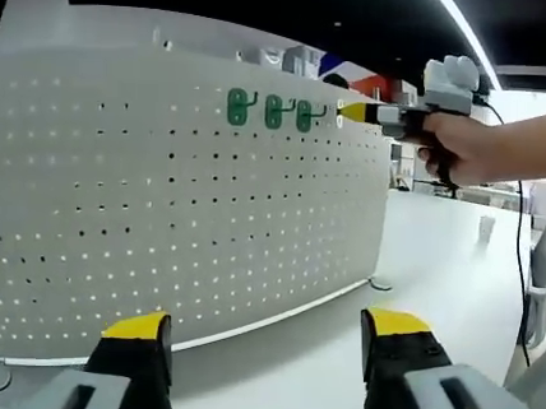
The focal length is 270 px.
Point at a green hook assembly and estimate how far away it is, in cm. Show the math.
Position in the image: (239, 103)
Opposite edges: (243, 89), (243, 124)
Apparent span = 124 - 89 = 35 px
Real span ~ 4.2 cm
Depth = focal length * real span / apparent span = 270 * 4.2 / 35 = 32.4 cm
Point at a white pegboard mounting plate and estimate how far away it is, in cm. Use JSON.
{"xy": [105, 196], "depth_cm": 24.2}
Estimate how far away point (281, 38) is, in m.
3.153
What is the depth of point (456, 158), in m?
0.271
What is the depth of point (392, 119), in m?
0.297
